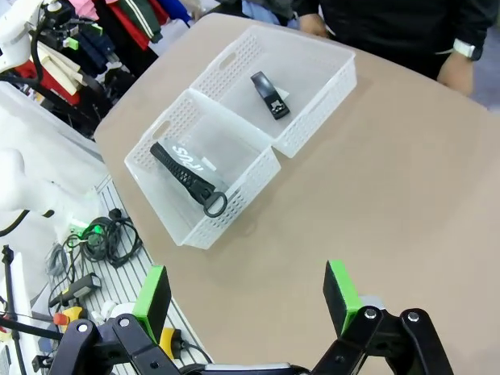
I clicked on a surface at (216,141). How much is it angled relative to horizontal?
around 1°
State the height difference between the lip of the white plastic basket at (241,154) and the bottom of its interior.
around 72 millimetres
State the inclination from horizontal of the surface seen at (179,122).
around 82°
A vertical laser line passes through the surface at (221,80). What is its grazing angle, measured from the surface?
around 8°
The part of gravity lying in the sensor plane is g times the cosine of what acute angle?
around 53°
